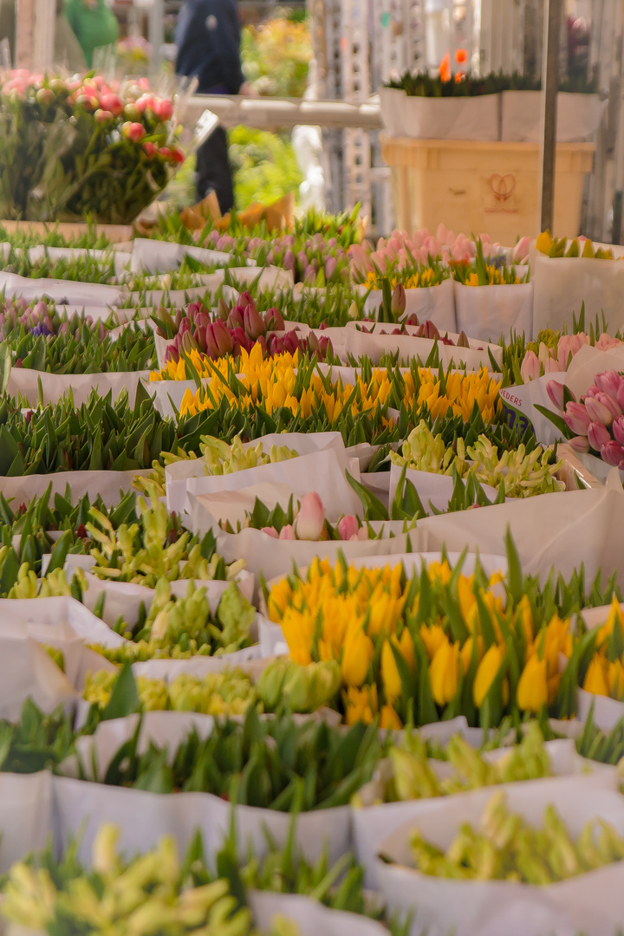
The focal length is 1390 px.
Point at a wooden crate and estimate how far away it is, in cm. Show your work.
Location: (483, 185)
Edge pixels: (393, 179), (581, 193)
Apparent size = sqrt((581 - 393)^2 + (193 - 179)^2) = 189 px
Physical size ≈ 43.5 cm
Depth = focal length * physical size / apparent size = 1390 * 43.5 / 189 = 319.9 cm
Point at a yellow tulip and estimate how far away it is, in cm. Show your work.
Location: (356, 654)
Edge pixels: (354, 685), (357, 621)
Apparent size = sqrt((357 - 354)^2 + (685 - 621)^2) = 64 px
Physical size ≈ 6.3 cm
Depth = focal length * physical size / apparent size = 1390 * 6.3 / 64 = 136.8 cm
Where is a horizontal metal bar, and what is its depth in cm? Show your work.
Location: (283, 112)
Edge pixels: (186, 106), (380, 117)
Apparent size = sqrt((380 - 186)^2 + (117 - 106)^2) = 194 px
Physical size ≈ 57.5 cm
Depth = focal length * physical size / apparent size = 1390 * 57.5 / 194 = 412.0 cm
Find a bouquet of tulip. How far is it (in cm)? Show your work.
Location: (230, 331)
Edge pixels: (159, 328), (328, 339)
Apparent size = sqrt((328 - 159)^2 + (339 - 328)^2) = 169 px
Physical size ≈ 24.2 cm
Depth = focal length * physical size / apparent size = 1390 * 24.2 / 169 = 199.0 cm
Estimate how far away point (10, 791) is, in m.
1.28
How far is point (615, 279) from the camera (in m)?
2.16
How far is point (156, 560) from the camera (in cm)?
150.6
